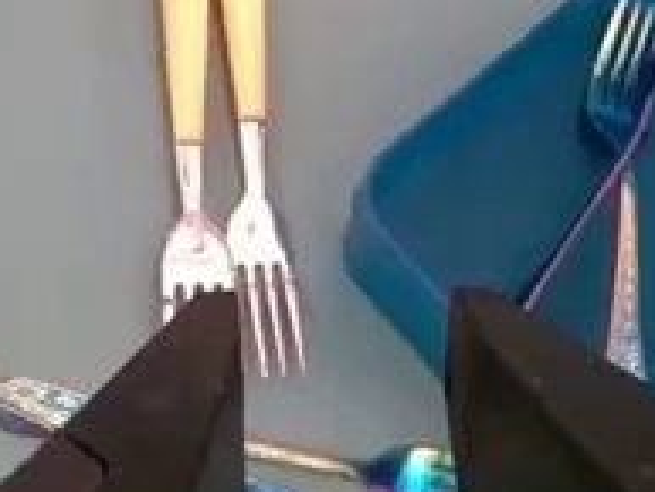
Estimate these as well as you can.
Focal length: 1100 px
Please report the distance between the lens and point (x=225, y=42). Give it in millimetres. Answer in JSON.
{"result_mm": 395}
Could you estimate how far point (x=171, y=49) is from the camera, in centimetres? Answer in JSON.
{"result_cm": 39}
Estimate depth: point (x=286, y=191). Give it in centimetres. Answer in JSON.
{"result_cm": 39}
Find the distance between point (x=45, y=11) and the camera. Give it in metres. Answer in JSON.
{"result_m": 0.39}
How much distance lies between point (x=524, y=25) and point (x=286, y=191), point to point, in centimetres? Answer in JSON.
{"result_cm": 12}
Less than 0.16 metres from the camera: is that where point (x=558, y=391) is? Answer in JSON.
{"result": true}
